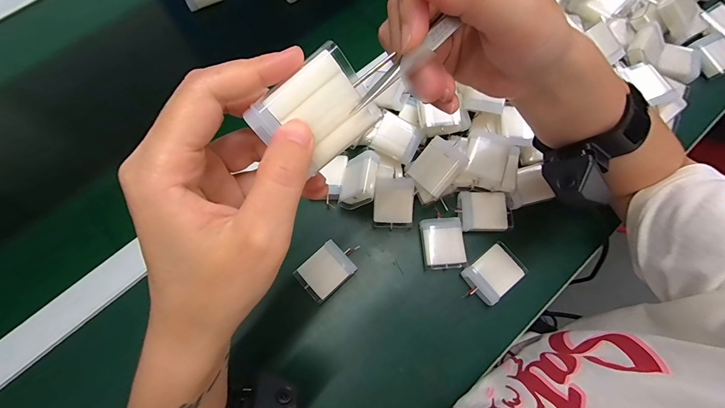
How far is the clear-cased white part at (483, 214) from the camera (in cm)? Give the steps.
Edge pixels: (457, 211), (507, 211)
Physical size ≈ 5.4 cm
Size in the image = 507 − 457 = 50 px
Focal length ≈ 320 px
Distance from the camera = focal length × physical size ÷ size in the image = 320 × 5.4 ÷ 50 = 34.6 cm
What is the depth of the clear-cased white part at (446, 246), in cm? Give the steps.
Edge pixels: (439, 217), (446, 268)
Physical size ≈ 5.4 cm
Size in the image = √((446 − 439)² + (268 − 217)²) = 51 px
Distance from the camera = focal length × physical size ÷ size in the image = 320 × 5.4 ÷ 51 = 33.9 cm
